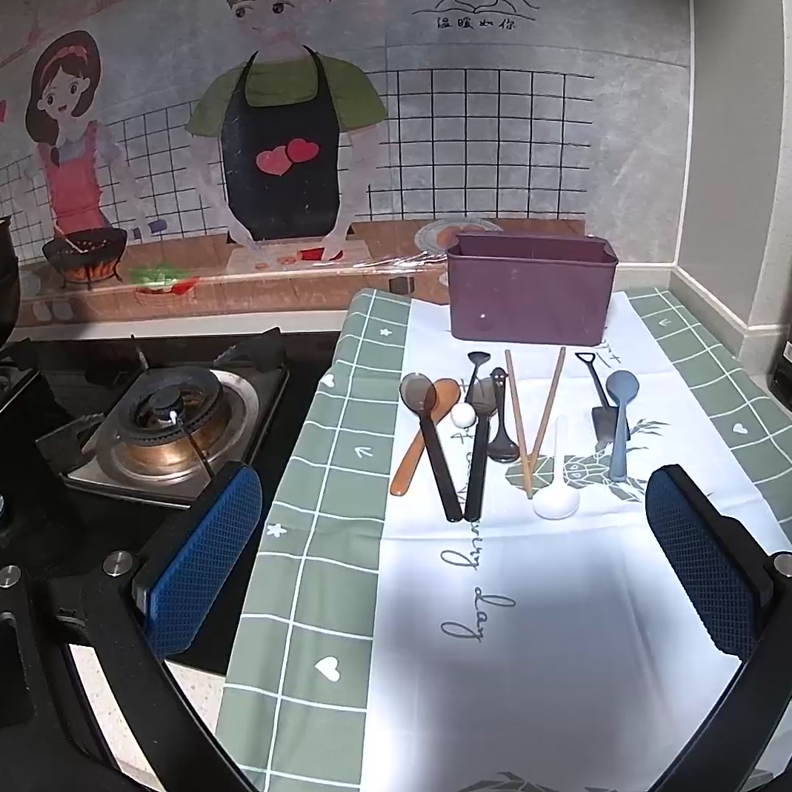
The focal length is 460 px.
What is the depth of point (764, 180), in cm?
38.3
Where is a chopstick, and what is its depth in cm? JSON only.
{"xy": [525, 466], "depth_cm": 34.9}
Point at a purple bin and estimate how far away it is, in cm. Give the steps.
Location: (521, 289)
Edges: (448, 284), (610, 292)
Apparent size = sqrt((610 - 448)**2 + (292 - 284)**2) = 162 px
Physical size ~ 18.0 cm
Depth = focal length * physical size / apparent size = 460 * 18.0 / 162 = 51.1 cm
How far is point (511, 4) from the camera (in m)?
0.445
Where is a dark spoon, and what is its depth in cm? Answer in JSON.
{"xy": [418, 393], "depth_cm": 42.3}
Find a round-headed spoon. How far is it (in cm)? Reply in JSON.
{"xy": [624, 386], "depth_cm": 43.4}
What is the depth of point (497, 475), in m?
0.347
